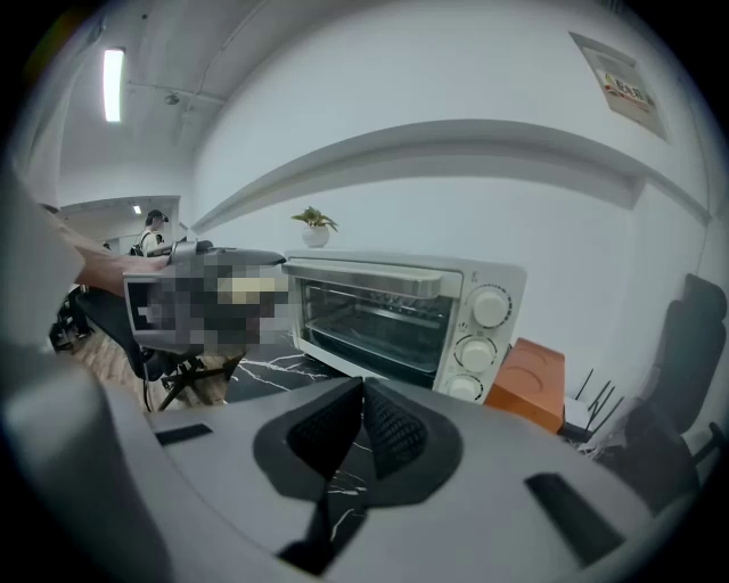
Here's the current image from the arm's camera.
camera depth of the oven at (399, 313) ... 25.2 cm
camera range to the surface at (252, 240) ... 135.3 cm
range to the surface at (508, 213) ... 52.2 cm
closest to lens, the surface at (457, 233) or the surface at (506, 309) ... the surface at (506, 309)
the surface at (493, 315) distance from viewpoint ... 16.2 cm
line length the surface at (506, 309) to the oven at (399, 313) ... 14.2 cm
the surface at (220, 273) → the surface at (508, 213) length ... 85.3 cm
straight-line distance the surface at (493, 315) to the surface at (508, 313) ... 2.3 cm
